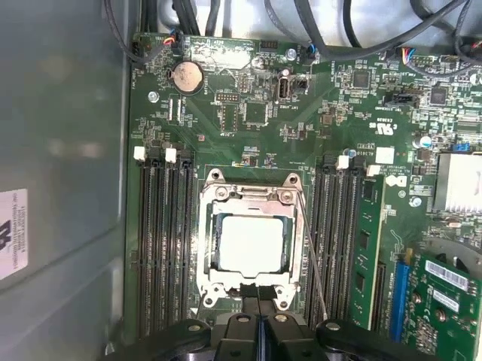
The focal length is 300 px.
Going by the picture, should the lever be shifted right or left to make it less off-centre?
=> left
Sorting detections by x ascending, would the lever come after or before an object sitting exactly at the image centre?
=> after
